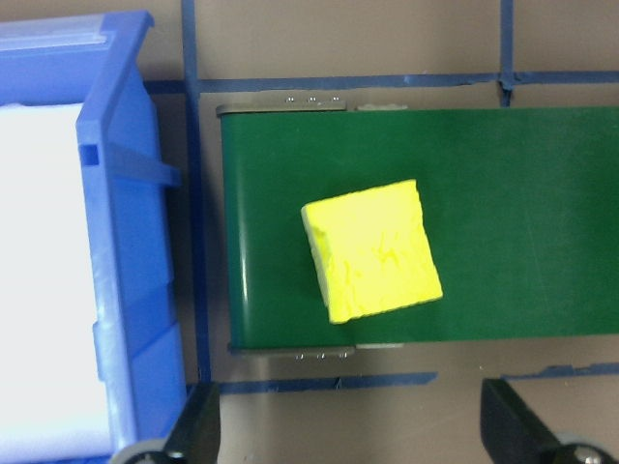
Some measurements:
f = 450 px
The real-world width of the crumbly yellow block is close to seven centimetres.
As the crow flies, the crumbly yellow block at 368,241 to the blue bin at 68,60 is twenty-two centimetres.
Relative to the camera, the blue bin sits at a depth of twenty-eight centimetres.
